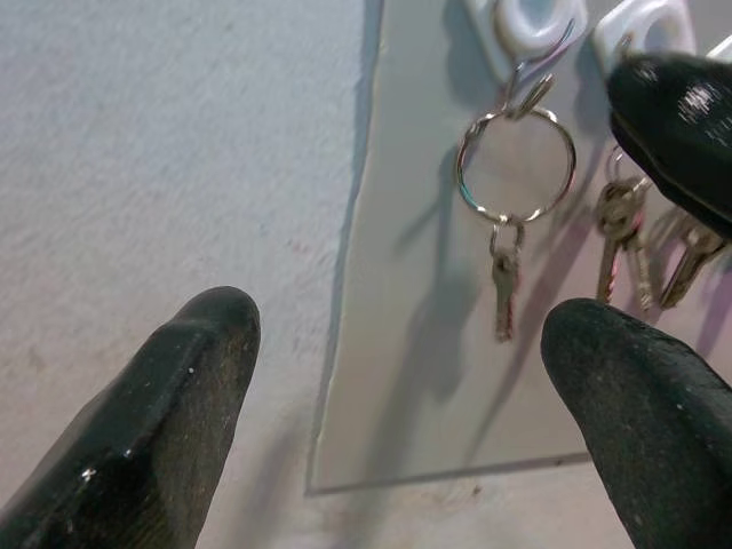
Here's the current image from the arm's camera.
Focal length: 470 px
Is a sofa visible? No
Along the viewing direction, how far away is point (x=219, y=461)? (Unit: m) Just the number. 0.080
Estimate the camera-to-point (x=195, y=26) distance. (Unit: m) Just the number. 0.129
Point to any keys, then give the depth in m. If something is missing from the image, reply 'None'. (x=504, y=275), 0.188 meters
